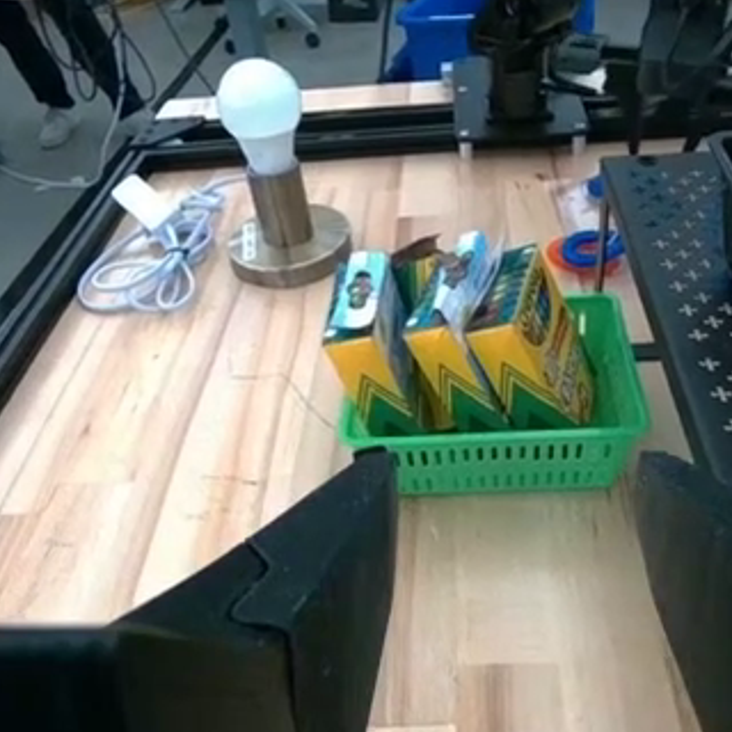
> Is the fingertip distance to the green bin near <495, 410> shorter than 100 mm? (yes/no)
no
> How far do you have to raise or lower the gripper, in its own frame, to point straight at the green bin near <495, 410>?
98 mm down
